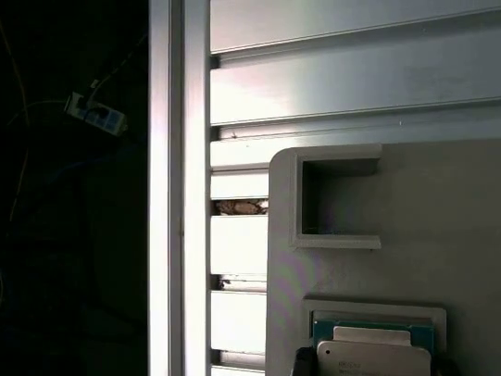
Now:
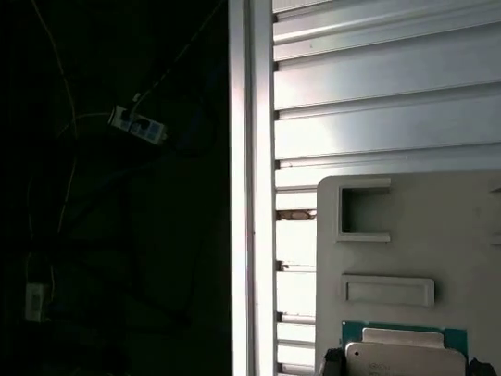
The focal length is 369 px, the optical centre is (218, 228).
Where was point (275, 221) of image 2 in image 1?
[210, 216]
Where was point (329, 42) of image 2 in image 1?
out of view
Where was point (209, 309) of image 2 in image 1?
hidden
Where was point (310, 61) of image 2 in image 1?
out of view
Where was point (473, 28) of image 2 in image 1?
out of view
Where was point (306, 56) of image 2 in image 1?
out of view
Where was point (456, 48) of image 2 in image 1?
out of view
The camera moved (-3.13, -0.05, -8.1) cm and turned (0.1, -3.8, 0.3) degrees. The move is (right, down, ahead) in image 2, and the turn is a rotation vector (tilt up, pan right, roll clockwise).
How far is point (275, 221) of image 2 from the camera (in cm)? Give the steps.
In image 1: (210, 216)
Lens distortion: small
Without the rotation = (210, 216) rotated by (-0.1, 3.8, -0.3) degrees = (234, 217)
Disparity in x = 234 - 275 = -41 px
Pixels from centre = 234 - 218 = 16 px
Depth = (focal length * move right - pixels from centre * move ahead) / disparity = (369 * (-3.13) - 16 * (-8.1)) / (-41) = (-1154.97 - (-129.6)) / (-41) = -1025.37 / (-41) = 25.0 cm
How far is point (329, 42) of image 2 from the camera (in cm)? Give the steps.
In image 1: out of view, so can't triangulate
Estimated depth ~ 24.6 cm
